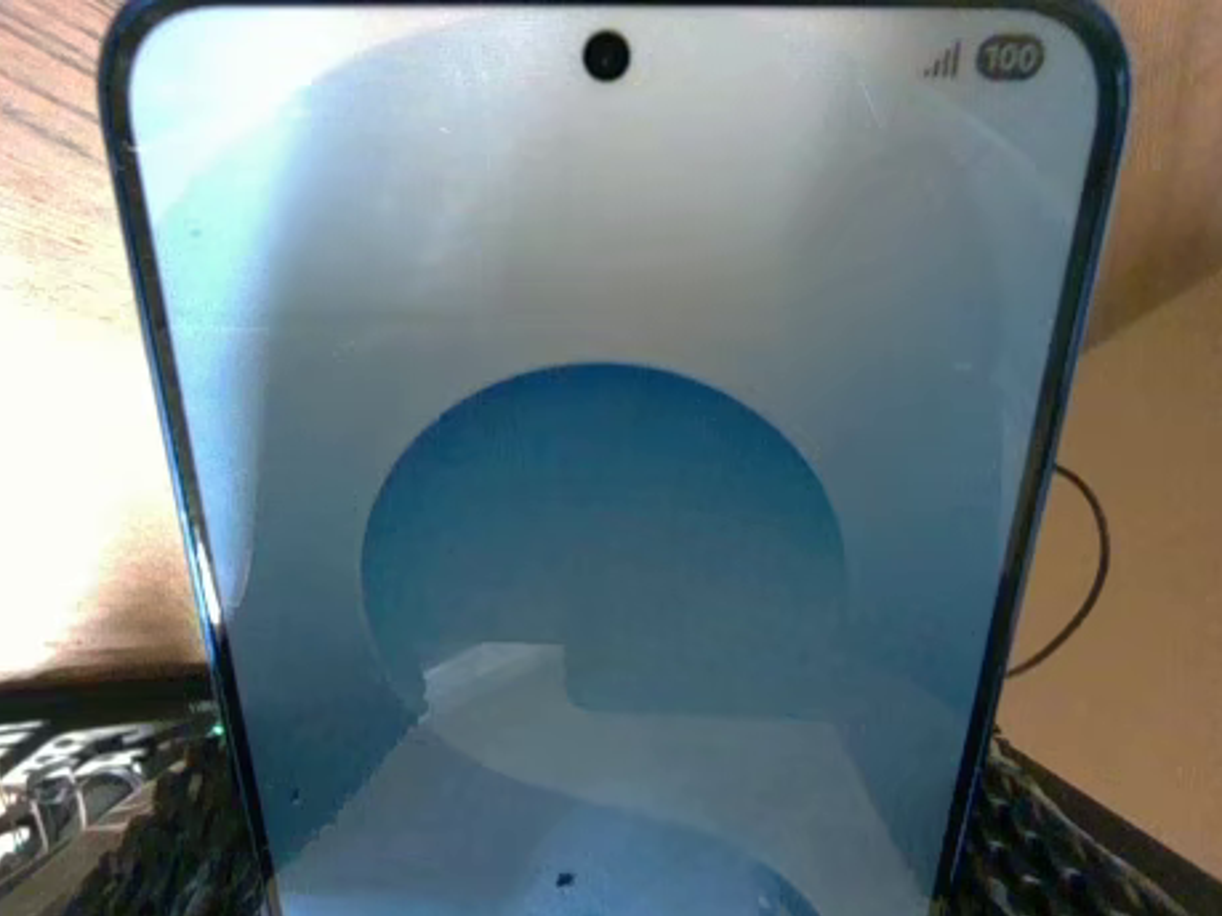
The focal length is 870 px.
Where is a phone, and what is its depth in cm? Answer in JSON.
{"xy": [618, 275], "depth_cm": 6.7}
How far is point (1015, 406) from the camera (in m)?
0.070
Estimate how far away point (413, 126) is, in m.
0.064
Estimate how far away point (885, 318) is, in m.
0.068
